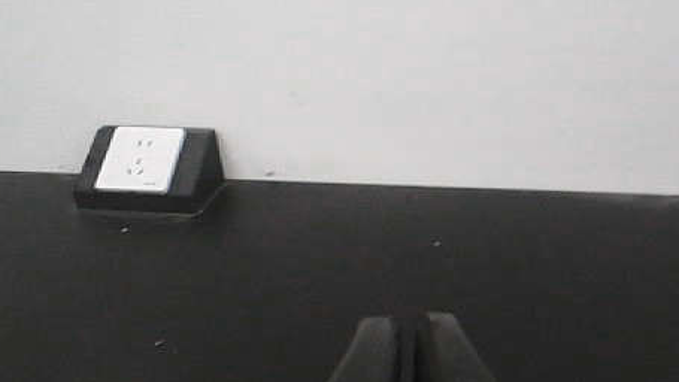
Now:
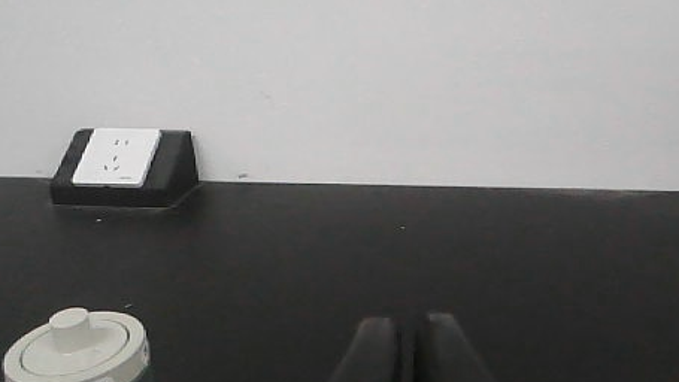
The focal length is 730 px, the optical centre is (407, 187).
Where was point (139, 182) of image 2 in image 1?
[164, 188]
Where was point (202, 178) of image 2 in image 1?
[227, 176]
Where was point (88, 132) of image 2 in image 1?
[111, 129]
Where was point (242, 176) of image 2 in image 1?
[269, 174]
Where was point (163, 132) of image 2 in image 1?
[187, 130]
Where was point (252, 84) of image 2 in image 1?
[278, 82]
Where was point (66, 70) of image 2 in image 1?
[84, 66]
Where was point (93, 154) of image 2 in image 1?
[116, 155]
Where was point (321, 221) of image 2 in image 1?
[351, 234]
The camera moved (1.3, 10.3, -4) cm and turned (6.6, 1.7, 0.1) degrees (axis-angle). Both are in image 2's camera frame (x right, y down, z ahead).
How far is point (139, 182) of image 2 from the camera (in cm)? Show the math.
In image 1: (164, 188)
Lens distortion: small
Corrected for the turn = (164, 188) rotated by (-6.6, -1.7, -0.1) degrees = (138, 273)
Disparity in y = 273 - 182 = 91 px
Pixels from centre = 273 - 187 = 86 px
Depth = (focal length * move down - pixels from centre * move ahead) / disparity = (730 * 10.3 - 86 * (-4)) / 91 = (7519 - (-344)) / 91 = 7863 / 91 = 86.4 cm
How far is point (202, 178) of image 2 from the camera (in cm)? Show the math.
In image 1: (227, 176)
Lens distortion: small
Corrected for the turn = (227, 176) rotated by (-6.6, -1.7, -0.1) degrees = (203, 261)
Disparity in y = 261 - 178 = 83 px
Pixels from centre = 261 - 187 = 74 px
Depth = (focal length * move down - pixels from centre * move ahead) / disparity = (730 * 10.3 - 74 * (-4)) / 83 = (7519 - (-296)) / 83 = 7815 / 83 = 94.2 cm
